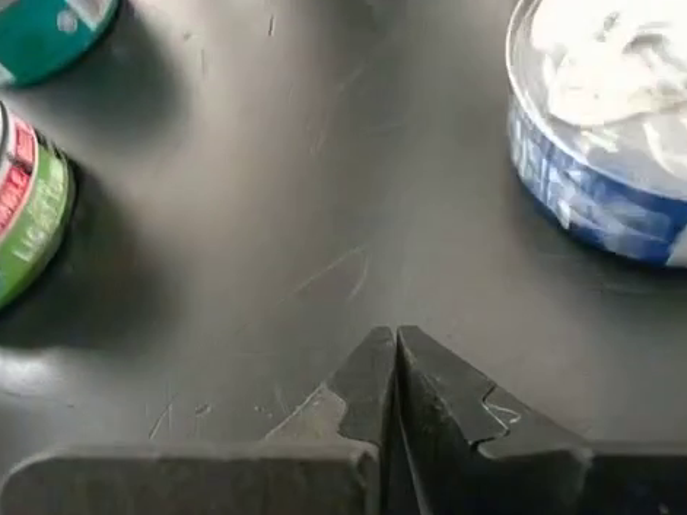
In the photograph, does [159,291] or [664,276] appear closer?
[664,276]

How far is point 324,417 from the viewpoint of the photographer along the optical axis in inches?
2.51

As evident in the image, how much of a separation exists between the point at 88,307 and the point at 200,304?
4.2 cm

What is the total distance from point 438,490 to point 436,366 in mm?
20

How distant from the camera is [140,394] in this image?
135mm

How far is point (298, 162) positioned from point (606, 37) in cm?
9.2

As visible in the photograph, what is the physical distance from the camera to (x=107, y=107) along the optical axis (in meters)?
0.198

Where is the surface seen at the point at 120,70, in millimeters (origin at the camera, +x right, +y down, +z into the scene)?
(-97, -81, 207)

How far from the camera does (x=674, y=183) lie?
0.281ft

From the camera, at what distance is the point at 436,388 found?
7.3cm

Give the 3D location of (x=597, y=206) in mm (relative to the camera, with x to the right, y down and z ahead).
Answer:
(54, -11, 98)

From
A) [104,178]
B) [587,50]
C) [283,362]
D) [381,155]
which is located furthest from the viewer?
[104,178]

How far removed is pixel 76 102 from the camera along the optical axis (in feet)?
0.673

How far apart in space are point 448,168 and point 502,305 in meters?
0.045

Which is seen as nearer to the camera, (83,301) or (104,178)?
(83,301)

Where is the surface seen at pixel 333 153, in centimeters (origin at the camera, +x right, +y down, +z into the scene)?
(-0.3, -3.3, 15.3)

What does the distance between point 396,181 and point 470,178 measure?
0.022 metres

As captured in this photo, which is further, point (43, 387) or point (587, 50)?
point (43, 387)

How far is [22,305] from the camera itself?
0.162 metres

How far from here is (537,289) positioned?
117mm

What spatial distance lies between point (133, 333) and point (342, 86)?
0.107 metres

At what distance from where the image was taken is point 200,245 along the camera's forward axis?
15.2 cm

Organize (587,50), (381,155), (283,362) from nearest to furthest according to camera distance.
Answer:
(587,50)
(283,362)
(381,155)
